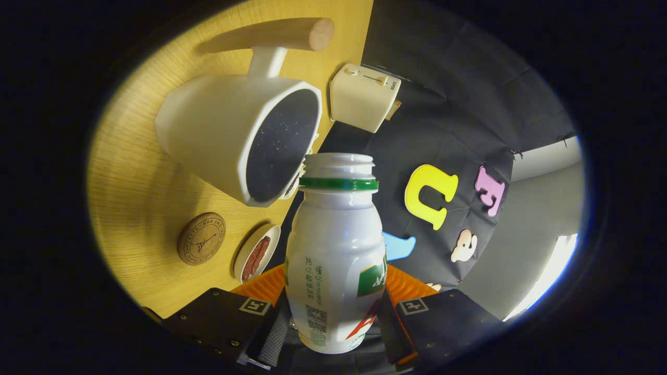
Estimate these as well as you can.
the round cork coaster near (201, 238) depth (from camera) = 15.9 cm
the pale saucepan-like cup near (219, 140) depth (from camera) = 5.0 cm
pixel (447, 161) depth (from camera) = 77.7 cm
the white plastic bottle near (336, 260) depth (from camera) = 7.2 cm
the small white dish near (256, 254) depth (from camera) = 31.0 cm
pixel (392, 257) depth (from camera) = 77.4 cm
